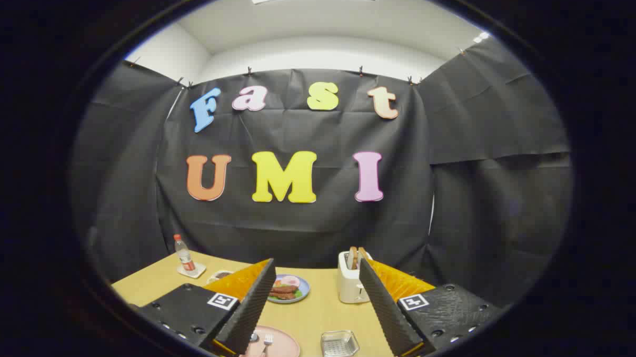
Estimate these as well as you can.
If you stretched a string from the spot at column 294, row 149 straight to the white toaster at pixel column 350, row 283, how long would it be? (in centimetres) 78.6 cm
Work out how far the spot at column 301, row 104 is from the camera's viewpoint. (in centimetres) 98.0 cm
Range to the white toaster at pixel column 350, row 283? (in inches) 16.2 in
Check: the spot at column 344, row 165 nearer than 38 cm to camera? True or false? false
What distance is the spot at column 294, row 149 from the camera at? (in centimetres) 92.6 cm
